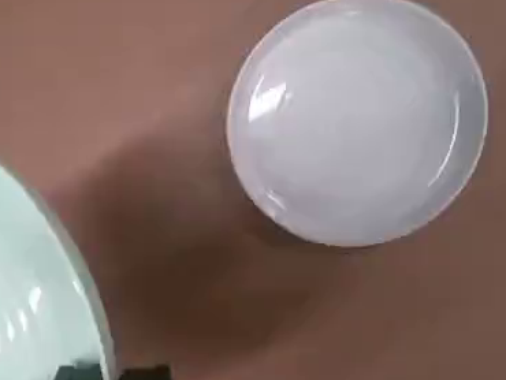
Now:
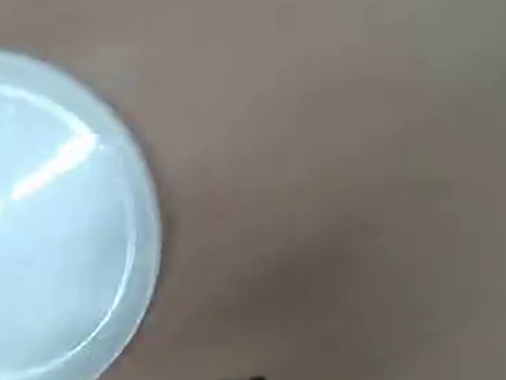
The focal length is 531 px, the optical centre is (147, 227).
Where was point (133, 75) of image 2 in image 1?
[466, 12]
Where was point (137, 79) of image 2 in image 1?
[469, 15]
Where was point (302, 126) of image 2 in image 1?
out of view
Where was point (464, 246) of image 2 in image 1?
out of view
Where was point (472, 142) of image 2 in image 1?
out of view
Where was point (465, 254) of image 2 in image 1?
out of view
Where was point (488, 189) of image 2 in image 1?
out of view
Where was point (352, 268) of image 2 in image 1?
out of view
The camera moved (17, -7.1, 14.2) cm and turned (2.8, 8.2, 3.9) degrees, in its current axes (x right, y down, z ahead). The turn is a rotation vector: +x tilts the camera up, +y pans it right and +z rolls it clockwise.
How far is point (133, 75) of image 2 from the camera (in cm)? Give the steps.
In image 1: (466, 12)
Lens distortion: small
Corrected for the turn = (466, 12) rotated by (-2.8, -8.2, -3.9) degrees = (353, 38)
Disparity in x = 353 - 133 = 220 px
Pixels from centre = 353 - 147 = 206 px
Depth = (focal length * move right - pixels from centre * move ahead) / disparity = (531 * 17 - 206 * 14.2) / 220 = (9027 - 2925.2) / 220 = 6101.8 / 220 = 27.7 cm
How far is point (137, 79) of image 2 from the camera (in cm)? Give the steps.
In image 1: (469, 15)
Lens distortion: small
Corrected for the turn = (469, 15) rotated by (-2.8, -8.2, -3.9) degrees = (356, 41)
Disparity in x = 356 - 137 = 219 px
Pixels from centre = 356 - 147 = 209 px
Depth = (focal length * move right - pixels from centre * move ahead) / disparity = (531 * 17 - 209 * 14.2) / 219 = (9027 - 2967.8) / 219 = 6059.2 / 219 = 27.7 cm
